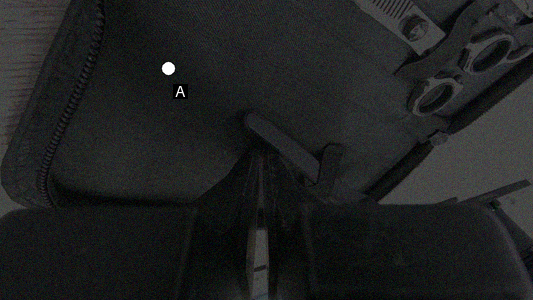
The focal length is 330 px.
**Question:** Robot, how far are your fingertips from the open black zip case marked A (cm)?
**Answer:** approximately 6.2 centimetres

